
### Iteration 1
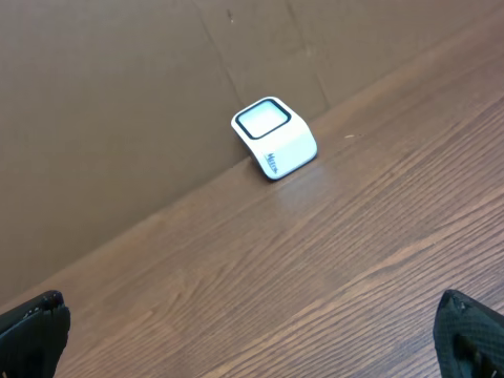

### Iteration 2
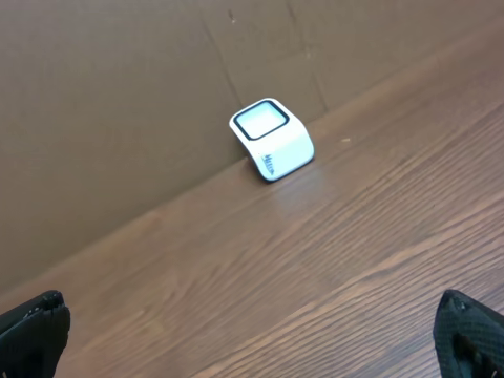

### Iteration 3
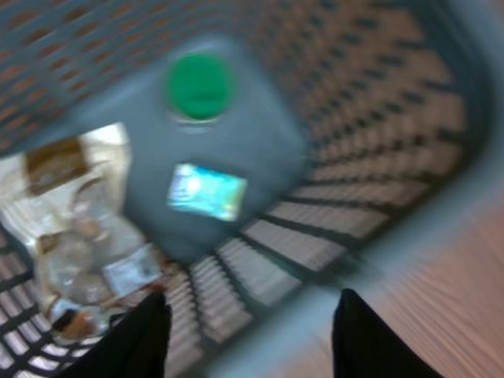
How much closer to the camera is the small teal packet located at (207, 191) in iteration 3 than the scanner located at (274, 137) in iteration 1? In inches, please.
4.3 in.
